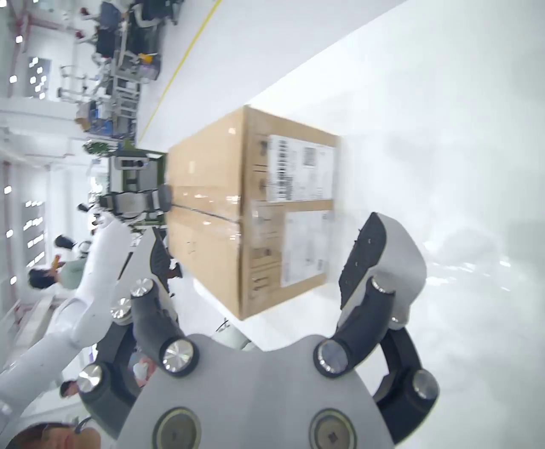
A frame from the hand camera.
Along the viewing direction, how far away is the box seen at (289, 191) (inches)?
Close to 10 inches.
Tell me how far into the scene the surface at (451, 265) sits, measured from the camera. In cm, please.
It's 20 centimetres away.
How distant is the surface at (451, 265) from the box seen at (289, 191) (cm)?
Somewhere around 19 centimetres.
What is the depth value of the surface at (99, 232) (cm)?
51 centimetres from the camera.
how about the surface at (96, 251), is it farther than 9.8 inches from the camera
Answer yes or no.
yes
